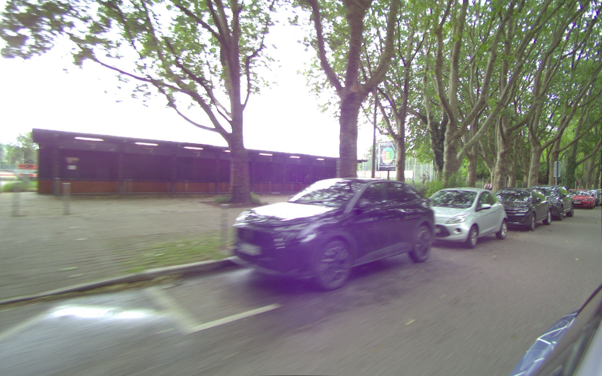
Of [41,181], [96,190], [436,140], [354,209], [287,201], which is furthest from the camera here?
[436,140]

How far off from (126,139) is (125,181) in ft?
8.70

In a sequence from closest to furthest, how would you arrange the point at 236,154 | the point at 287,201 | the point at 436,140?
the point at 287,201 → the point at 236,154 → the point at 436,140

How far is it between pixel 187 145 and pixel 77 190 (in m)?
6.63

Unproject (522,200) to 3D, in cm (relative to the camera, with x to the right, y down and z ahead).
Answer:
(842, 56, 1161)

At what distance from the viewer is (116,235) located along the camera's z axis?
7185mm

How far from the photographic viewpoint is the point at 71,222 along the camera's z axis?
8.34m

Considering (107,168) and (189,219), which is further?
(107,168)

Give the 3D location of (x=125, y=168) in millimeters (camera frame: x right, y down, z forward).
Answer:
(-10756, -945, 19496)

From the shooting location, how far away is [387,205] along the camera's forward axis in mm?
5630

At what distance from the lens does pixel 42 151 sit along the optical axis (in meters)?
16.9

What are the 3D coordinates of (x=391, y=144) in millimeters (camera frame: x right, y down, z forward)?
(9296, -3787, 30648)

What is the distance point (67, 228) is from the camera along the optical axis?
7.57 m

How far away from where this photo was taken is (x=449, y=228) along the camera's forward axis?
7.74 metres

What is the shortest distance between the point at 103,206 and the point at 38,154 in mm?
8307

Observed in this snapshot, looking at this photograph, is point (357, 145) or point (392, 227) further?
point (357, 145)

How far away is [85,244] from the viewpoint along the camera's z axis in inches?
243

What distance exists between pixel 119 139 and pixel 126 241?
1362cm

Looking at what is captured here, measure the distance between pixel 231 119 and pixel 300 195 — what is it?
32.7ft

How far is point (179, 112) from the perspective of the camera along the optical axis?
13823 mm

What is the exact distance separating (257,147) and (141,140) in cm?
785

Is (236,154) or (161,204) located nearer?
(161,204)

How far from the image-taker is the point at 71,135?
16586mm
